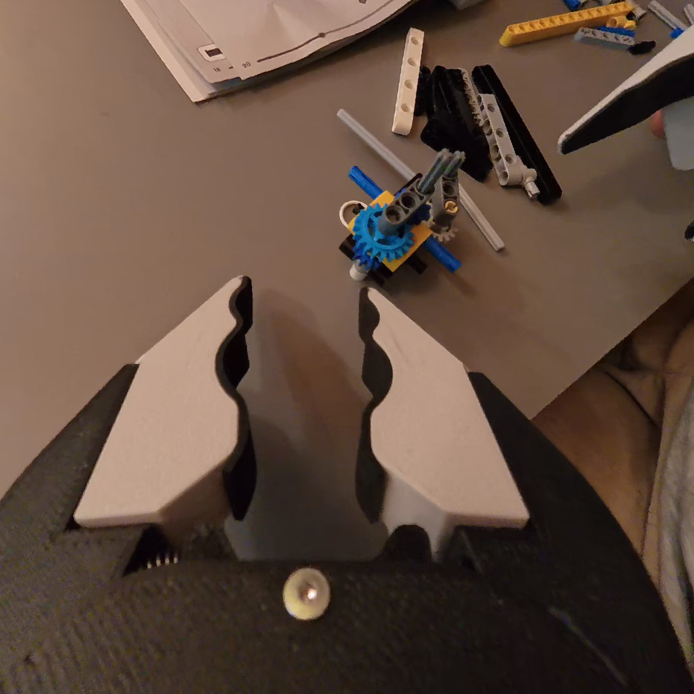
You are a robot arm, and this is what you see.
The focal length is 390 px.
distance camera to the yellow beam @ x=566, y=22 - 24 cm
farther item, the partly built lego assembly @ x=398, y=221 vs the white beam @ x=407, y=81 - The white beam
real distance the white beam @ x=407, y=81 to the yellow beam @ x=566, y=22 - 12 cm
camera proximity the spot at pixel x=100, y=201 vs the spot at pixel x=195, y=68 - The spot at pixel x=100, y=201
